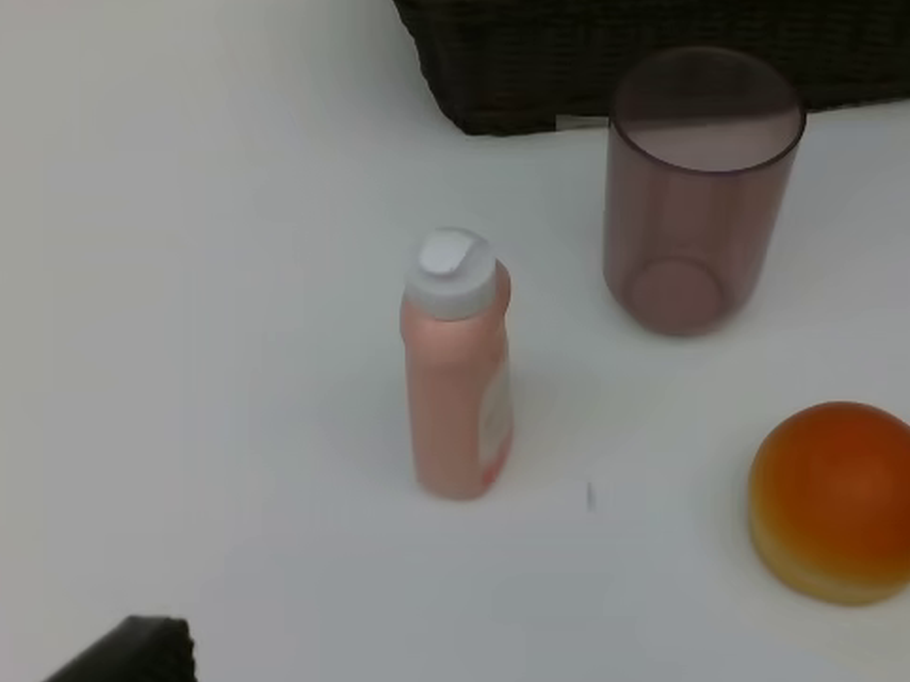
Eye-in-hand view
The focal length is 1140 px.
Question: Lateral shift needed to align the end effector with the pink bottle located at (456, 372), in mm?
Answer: 26 millimeters left.

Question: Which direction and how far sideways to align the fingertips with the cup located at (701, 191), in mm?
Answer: 54 millimeters right.

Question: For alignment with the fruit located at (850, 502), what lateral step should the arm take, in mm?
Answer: 99 millimeters right.

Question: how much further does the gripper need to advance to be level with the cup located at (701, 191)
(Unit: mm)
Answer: 275 millimeters.

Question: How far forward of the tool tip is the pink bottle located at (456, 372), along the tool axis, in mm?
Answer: 221 millimeters.

